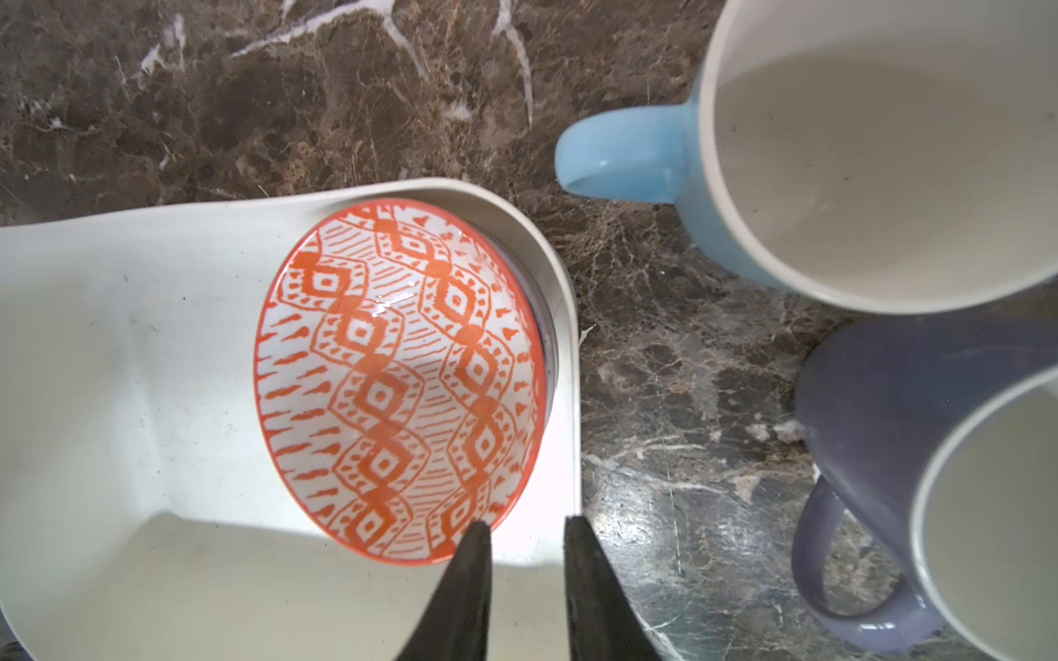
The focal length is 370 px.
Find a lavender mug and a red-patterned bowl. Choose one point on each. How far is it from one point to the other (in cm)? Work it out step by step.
Lavender mug: at (927, 397), depth ≈ 10.5 cm
Red-patterned bowl: at (402, 379), depth ≈ 16.9 cm
Difference in the image plane ≈ 17.1 cm
Depth difference = 16.9 - 10.5 = 6.4 cm
Distance = sqrt(difference in the image plane^2 + depth difference^2) = sqrt(17.1^2 + 6.4^2) = 18.3 cm
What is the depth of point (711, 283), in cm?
17.9
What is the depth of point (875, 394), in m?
0.124
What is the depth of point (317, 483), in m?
0.142
